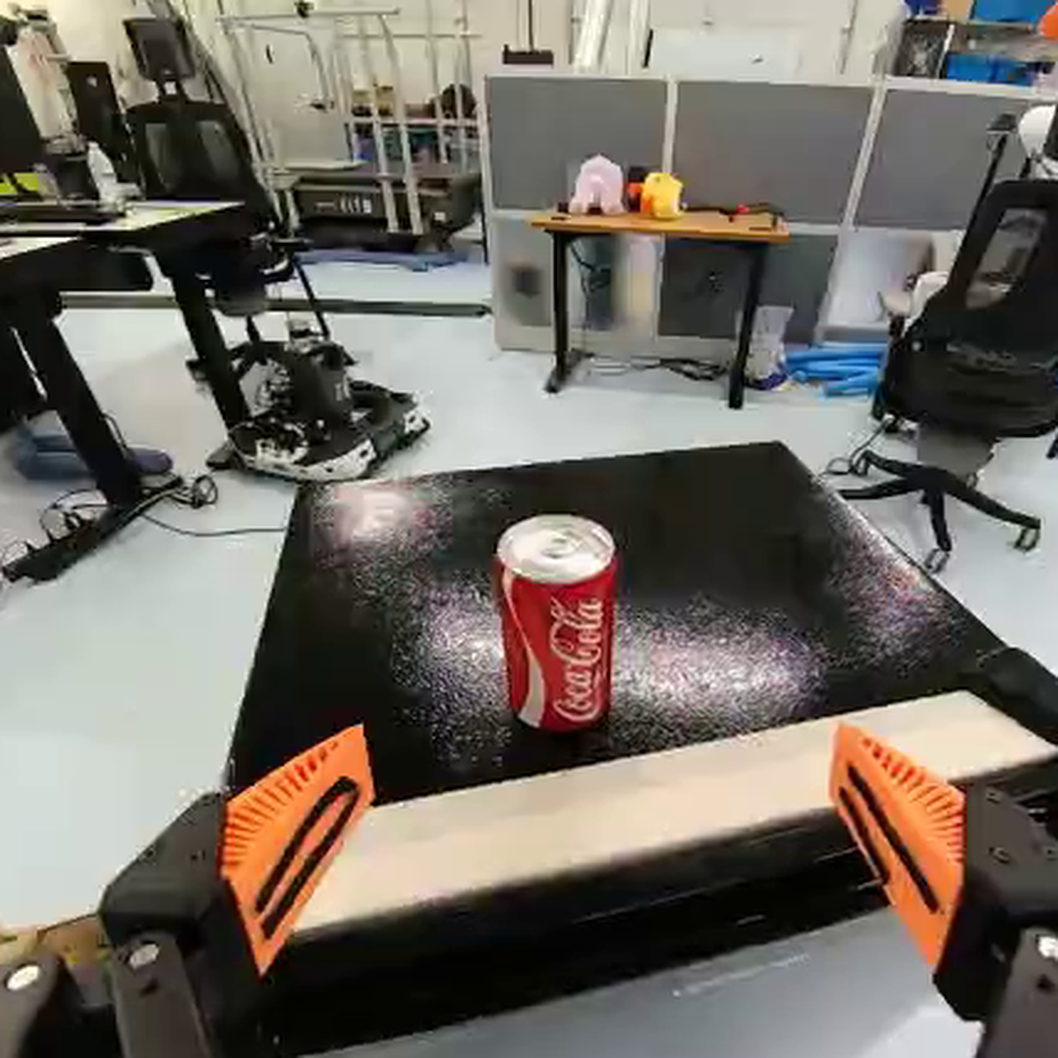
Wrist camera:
the red can at (559, 643) width estimate ... 53 mm.
real length of the red can at (559, 643) ... 113 mm.
camera range to the black fridge at (745, 601) ... 410 mm.
